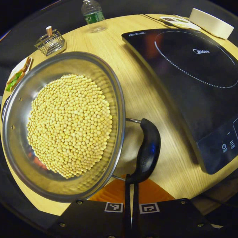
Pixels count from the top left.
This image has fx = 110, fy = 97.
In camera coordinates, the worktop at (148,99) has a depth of 172 mm.
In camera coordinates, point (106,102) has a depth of 182 mm.
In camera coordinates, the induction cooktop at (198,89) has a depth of 116 mm.
